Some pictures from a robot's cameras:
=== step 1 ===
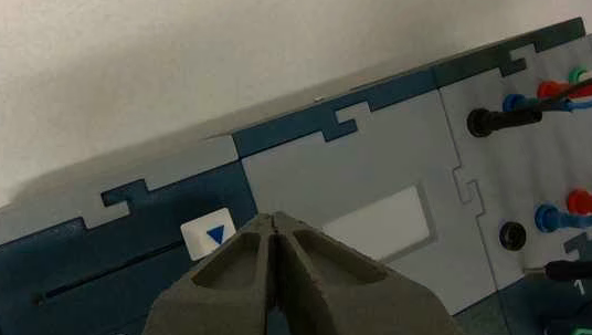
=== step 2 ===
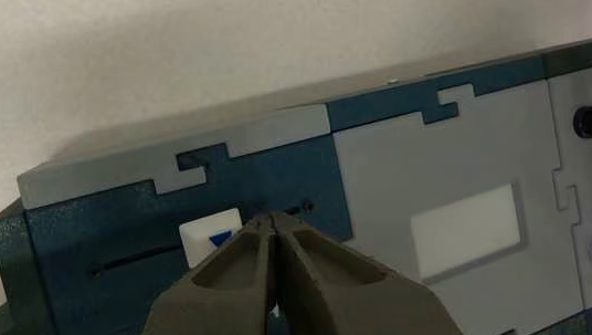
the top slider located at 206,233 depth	14.5 centimetres
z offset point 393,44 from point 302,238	15.6 centimetres
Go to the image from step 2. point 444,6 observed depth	28.5 centimetres
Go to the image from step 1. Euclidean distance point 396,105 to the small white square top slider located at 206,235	10.2 centimetres
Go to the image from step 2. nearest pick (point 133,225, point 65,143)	point 133,225
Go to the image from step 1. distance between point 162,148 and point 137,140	1.4 centimetres
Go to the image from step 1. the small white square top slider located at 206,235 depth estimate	16.8 centimetres
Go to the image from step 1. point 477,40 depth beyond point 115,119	9.5 centimetres
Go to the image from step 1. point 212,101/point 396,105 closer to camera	point 396,105
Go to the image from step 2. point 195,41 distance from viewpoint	22.8 centimetres
